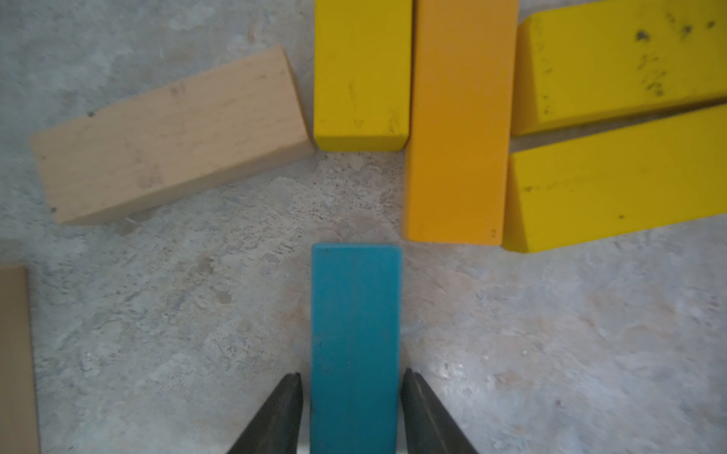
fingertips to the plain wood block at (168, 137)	9.9 cm
